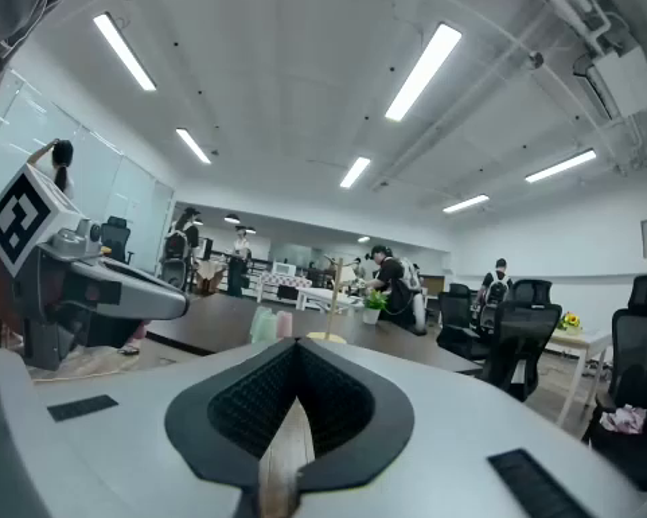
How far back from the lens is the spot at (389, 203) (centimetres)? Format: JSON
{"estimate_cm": 542}
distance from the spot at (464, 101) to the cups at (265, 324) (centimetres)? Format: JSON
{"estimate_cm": 346}
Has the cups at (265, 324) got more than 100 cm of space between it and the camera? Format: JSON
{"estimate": false}
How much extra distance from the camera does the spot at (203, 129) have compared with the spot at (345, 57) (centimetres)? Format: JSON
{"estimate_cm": 158}
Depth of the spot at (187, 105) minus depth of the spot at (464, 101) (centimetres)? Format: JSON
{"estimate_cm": 59}
